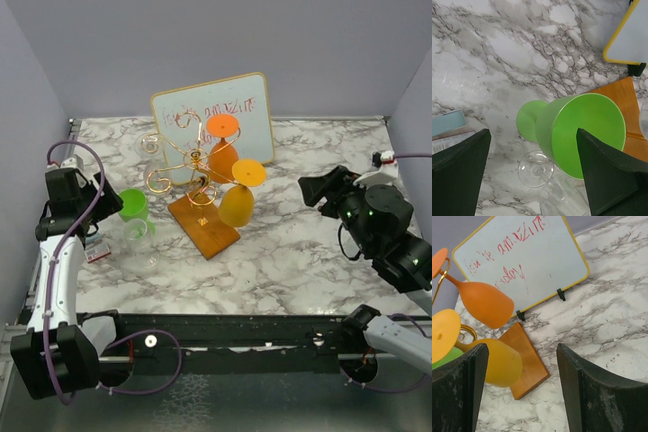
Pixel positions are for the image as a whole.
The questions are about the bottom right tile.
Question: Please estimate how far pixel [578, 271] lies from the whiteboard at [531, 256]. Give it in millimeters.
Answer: 139 millimeters.

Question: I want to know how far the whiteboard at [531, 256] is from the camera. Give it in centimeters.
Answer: 50.6 centimeters.

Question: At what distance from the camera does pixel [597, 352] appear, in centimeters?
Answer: 43.8 centimeters.

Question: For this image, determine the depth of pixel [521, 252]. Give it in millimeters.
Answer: 505 millimeters.

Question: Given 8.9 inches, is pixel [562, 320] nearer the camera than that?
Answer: No.

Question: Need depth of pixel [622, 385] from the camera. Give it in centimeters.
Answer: 6.4 centimeters.

